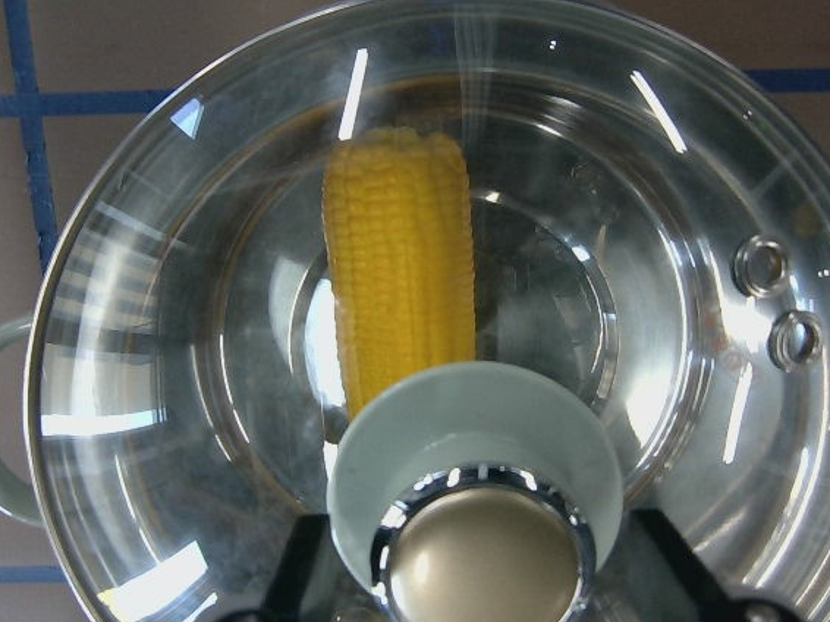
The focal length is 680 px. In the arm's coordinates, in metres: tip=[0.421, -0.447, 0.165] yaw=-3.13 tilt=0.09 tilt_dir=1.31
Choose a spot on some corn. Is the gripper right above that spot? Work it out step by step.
Corn: at (396, 187)
Where the gripper would land: (478, 540)
Offset right in the image ≈ -0.022 m
Offset up in the image ≈ 0.081 m
Image right, in the arm's axes = (cos(yaw), sin(yaw)) = (cos(-3.13), sin(-3.13)) = (-1.000, -0.012)
Image up, in the arm's axes = (-sin(yaw), cos(yaw)) = (0.012, -1.000)
Move = offset right × image right + offset up × image up = -0.022 × (-1.000, -0.012) + 0.081 × (0.012, -1.000) = (0.023, -0.081) m
New position = tip + move = (0.421, -0.447) + (0.023, -0.081) = (0.444, -0.528) m
Distance to move = √(0.023² + (-0.081)²) = 0.084 m
Lined up (within 0.02 m)? 0.084 ≥ 0.02, so no
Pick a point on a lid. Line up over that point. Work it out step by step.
Lid: at (679, 264)
Where the gripper would land: (478, 540)
Offset right in the image ≈ 0.078 m
Offset up in the image ≈ 0.050 m
Image right, in the arm's axes = (cos(yaw), sin(yaw)) = (cos(-3.13), sin(-3.13)) = (-1.000, -0.012)
Image up, in the arm's axes = (-sin(yaw), cos(yaw)) = (0.012, -1.000)
Move = offset right × image right + offset up × image up = 0.078 × (-1.000, -0.012) + 0.050 × (0.012, -1.000) = (-0.077, -0.051) m
New position = tip + move = (0.421, -0.447) + (-0.077, -0.051) = (0.344, -0.498) m
Distance to move = √((-0.077)² + (-0.051)²) = 0.092 m
Already lined up (within 0.02 m)? 0.092 ≥ 0.02, so no
